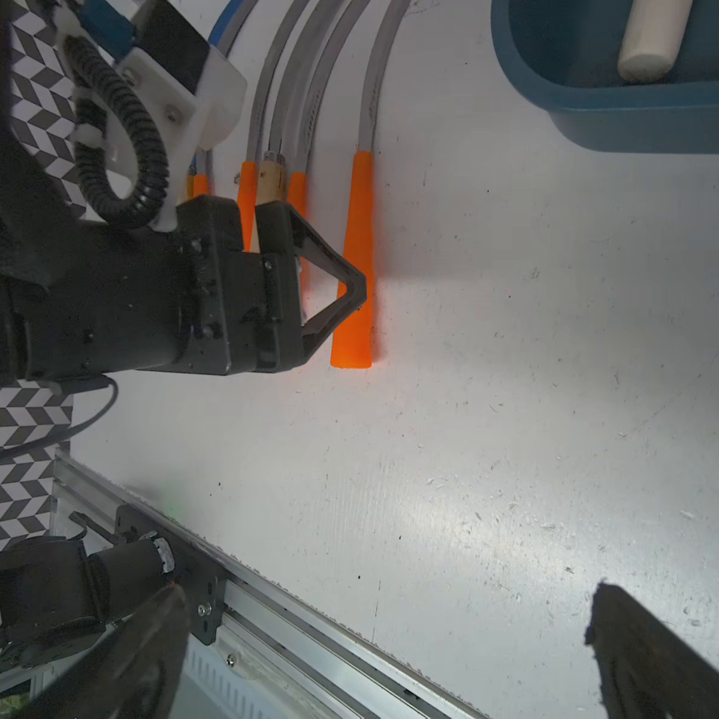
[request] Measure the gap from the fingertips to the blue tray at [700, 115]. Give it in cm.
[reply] 17.9 centimeters
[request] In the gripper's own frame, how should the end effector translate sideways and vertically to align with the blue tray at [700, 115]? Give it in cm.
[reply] right: 11.3 centimeters; up: 9.8 centimeters
